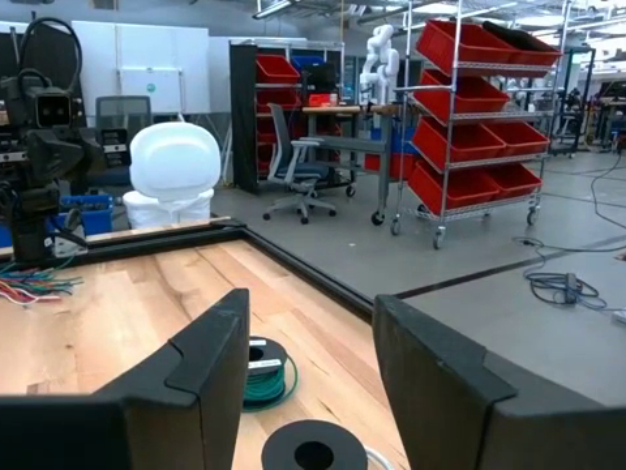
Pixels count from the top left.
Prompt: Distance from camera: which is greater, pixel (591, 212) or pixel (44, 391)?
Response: Pixel (591, 212).

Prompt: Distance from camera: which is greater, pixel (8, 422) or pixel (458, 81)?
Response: Pixel (458, 81).

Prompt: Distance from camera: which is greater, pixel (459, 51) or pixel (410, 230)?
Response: Pixel (410, 230).

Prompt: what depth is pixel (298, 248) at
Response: Approx. 3.08 meters.

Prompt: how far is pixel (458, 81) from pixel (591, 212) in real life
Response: Approx. 1.99 meters.

